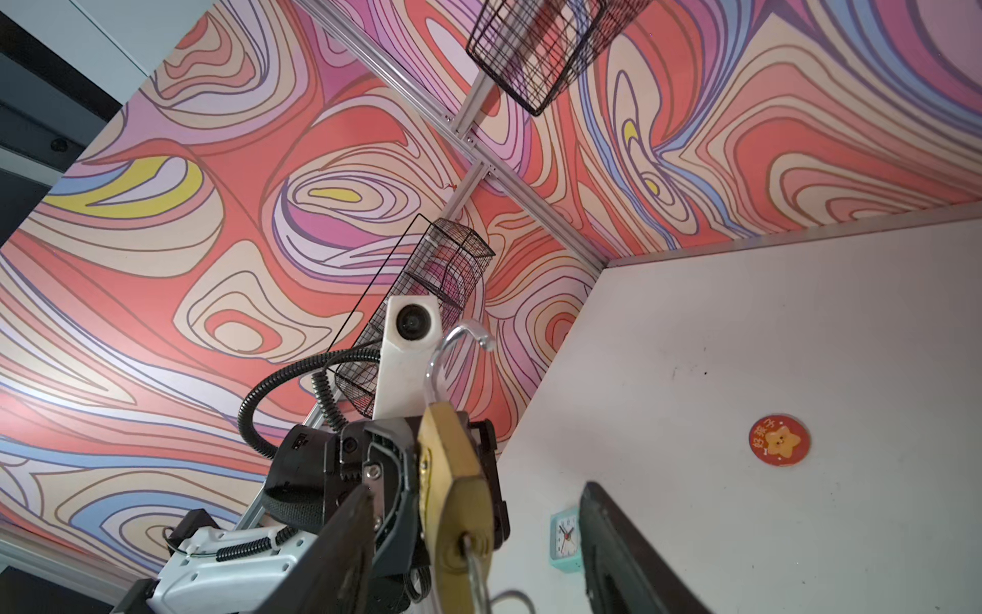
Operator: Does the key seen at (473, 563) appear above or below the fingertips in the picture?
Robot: below
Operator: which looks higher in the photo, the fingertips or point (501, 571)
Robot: the fingertips
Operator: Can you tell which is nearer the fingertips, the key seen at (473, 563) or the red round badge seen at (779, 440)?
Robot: key
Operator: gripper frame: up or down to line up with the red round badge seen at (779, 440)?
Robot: down
